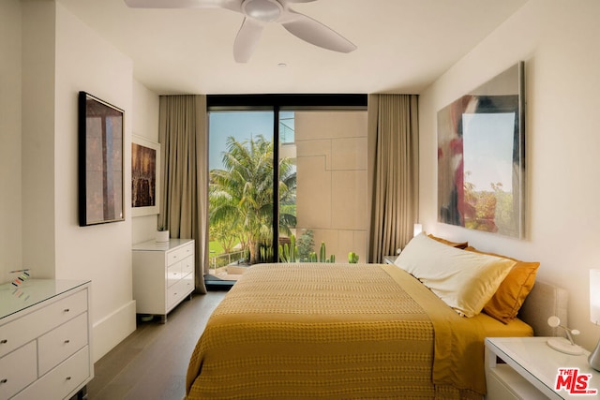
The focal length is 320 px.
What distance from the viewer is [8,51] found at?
2045mm

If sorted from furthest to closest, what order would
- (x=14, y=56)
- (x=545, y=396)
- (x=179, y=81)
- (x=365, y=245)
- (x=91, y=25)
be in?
(x=365, y=245), (x=179, y=81), (x=91, y=25), (x=14, y=56), (x=545, y=396)

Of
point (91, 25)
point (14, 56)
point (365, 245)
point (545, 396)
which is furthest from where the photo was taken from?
point (365, 245)

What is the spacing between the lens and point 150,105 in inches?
156

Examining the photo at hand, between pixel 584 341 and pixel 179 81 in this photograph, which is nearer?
pixel 584 341

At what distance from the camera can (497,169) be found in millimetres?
2438

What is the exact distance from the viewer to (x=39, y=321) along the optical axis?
1.70 meters

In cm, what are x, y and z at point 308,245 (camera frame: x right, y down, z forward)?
(13, 68, 470)

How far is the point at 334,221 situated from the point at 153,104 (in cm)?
286

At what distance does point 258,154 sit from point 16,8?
2960 millimetres

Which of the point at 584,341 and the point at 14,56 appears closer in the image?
the point at 584,341

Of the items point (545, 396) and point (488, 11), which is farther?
point (488, 11)

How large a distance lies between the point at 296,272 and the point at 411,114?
8.79ft

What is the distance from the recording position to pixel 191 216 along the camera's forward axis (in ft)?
13.6

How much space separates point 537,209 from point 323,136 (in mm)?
2974

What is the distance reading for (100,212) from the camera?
2.59 m

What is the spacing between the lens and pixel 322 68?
3.30 m

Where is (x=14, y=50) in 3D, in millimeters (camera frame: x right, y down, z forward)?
(-1868, -982, 2086)

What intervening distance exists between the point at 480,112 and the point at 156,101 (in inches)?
145

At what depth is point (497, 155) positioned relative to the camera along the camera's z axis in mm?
2432

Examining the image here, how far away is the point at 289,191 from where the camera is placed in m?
4.69

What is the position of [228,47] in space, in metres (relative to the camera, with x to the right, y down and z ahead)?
(-0.64, -1.36, 2.84)

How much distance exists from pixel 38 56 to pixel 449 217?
3.62m
